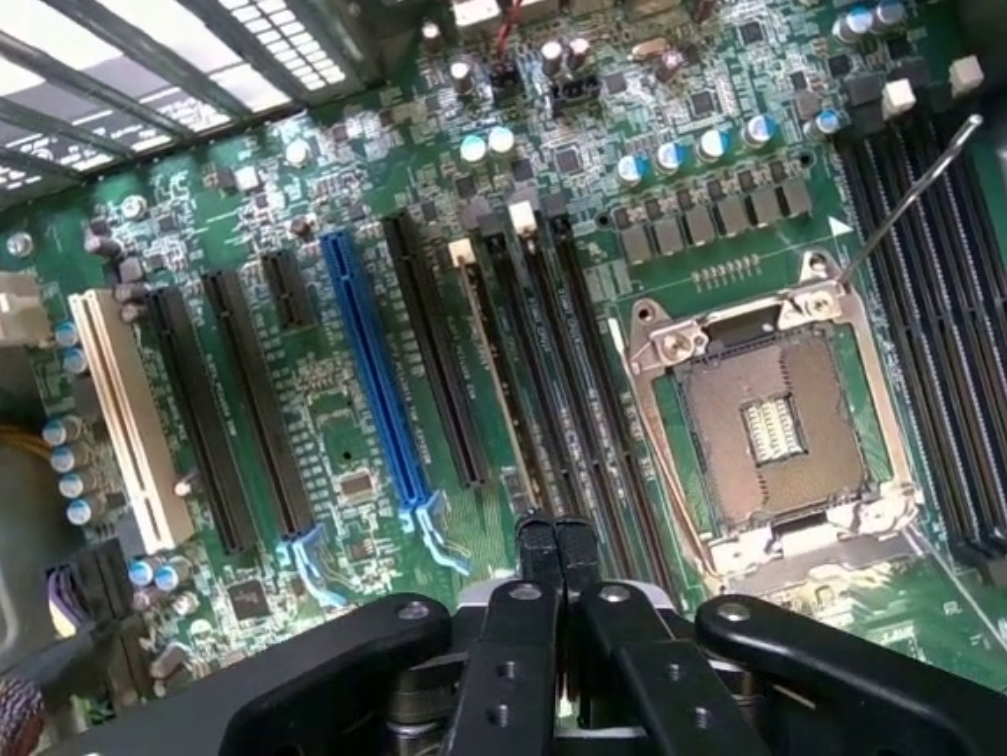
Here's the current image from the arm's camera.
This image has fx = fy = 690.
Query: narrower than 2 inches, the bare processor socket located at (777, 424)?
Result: No
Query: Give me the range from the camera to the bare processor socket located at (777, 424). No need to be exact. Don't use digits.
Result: Nine inches
